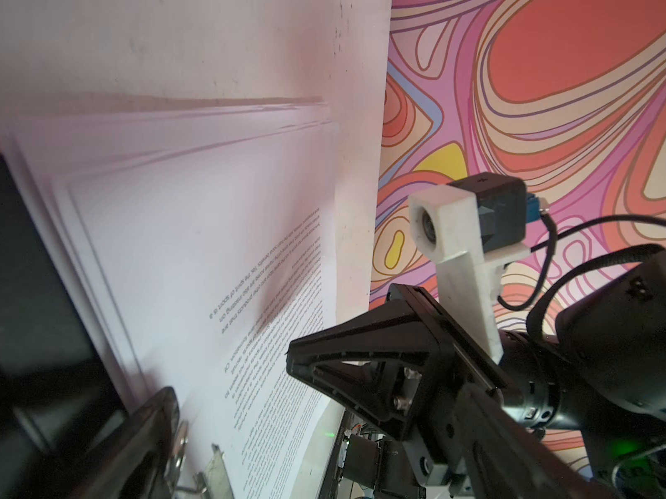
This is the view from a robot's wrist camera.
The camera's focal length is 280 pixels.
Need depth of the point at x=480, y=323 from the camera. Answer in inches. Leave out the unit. 6.1
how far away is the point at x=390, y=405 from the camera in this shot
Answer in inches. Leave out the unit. 6.6
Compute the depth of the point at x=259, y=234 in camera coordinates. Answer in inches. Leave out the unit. 6.1
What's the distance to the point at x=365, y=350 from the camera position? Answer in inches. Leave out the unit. 6.2
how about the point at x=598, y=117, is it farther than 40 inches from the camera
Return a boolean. False
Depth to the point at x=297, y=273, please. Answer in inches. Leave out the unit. 8.5
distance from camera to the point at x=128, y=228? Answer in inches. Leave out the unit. 3.2
